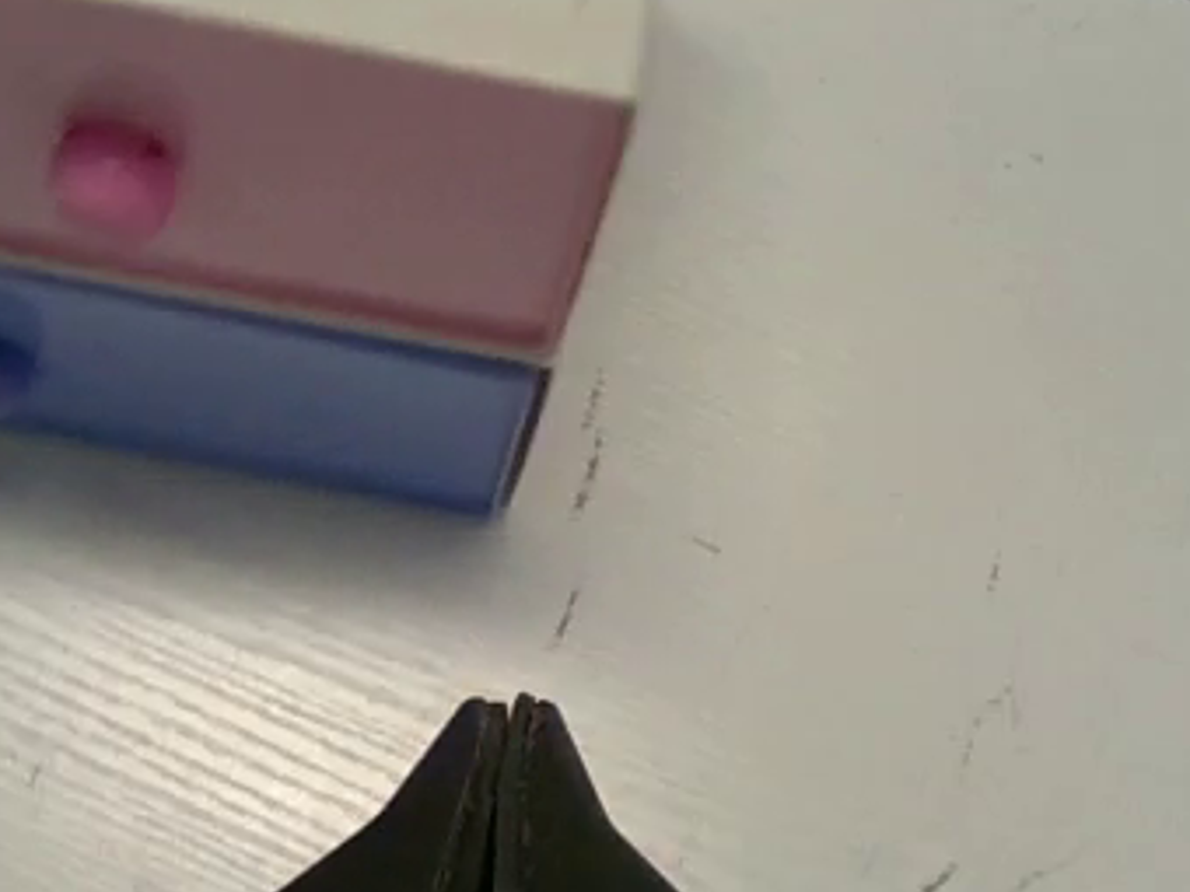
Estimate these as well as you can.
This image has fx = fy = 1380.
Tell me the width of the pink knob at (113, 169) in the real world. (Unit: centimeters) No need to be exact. ~2 cm
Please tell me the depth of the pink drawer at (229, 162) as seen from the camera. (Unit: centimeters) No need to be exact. ~20 cm
